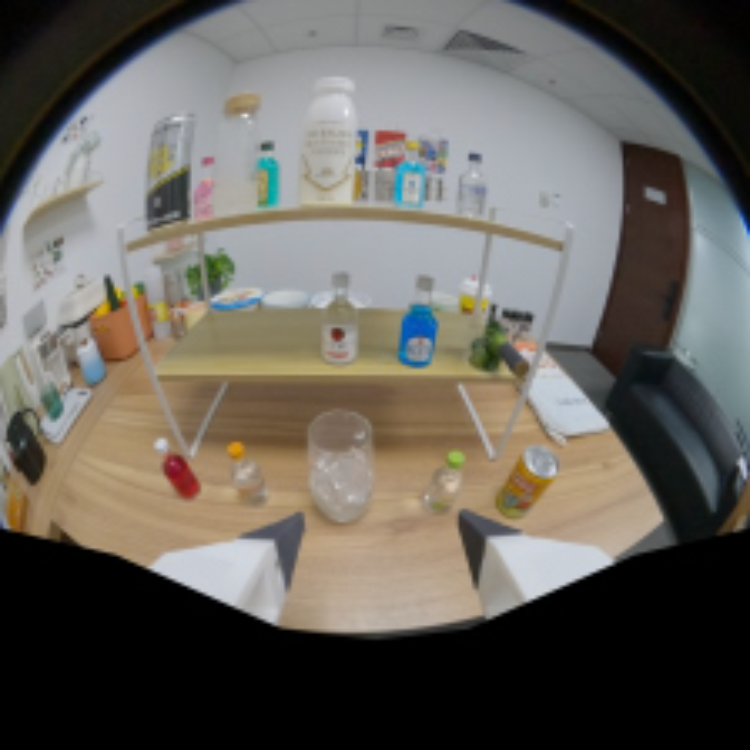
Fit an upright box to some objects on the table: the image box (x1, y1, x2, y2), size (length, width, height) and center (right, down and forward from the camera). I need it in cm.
1. yellow beverage can: [496, 445, 559, 519]; [5.0, 4.9, 9.4]; [18.7, 14.4, 31.7] cm
2. small bottle with orange cap: [228, 442, 268, 506]; [3.2, 2.9, 9.8]; [-15.0, 12.6, 30.8] cm
3. small red bottle: [154, 439, 201, 499]; [3.9, 2.4, 9.8]; [-25.1, 12.7, 29.8] cm
4. small bottle with green cap: [422, 452, 465, 512]; [3.3, 2.7, 10.0]; [7.9, 13.4, 31.7] cm
5. clear glass cup: [308, 408, 375, 522]; [7.0, 6.7, 13.4]; [-3.8, 11.3, 30.6] cm

